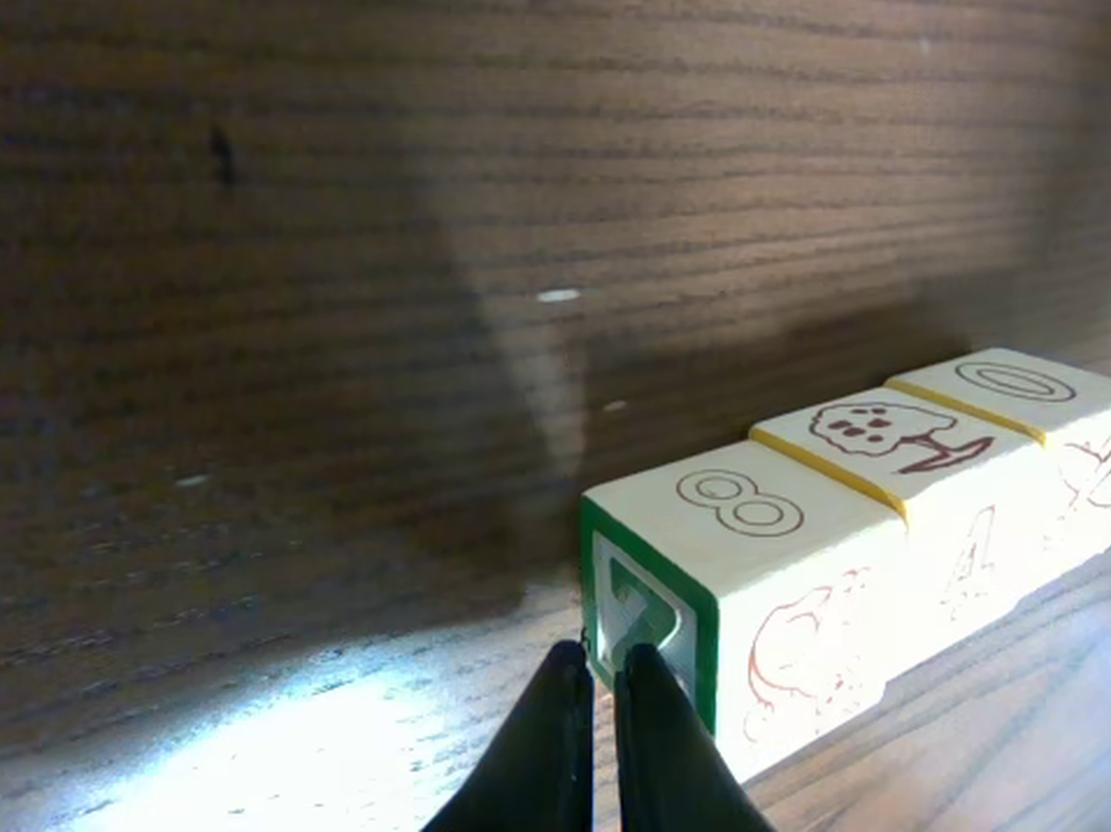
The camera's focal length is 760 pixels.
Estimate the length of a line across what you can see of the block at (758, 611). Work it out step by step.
Real span ≈ 4.0 cm
Endpoints: (584, 611), (889, 611)
Span in pixels = 889 - 584 = 305 px
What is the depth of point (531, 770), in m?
0.062
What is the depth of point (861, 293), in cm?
12.1
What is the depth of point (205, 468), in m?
0.075
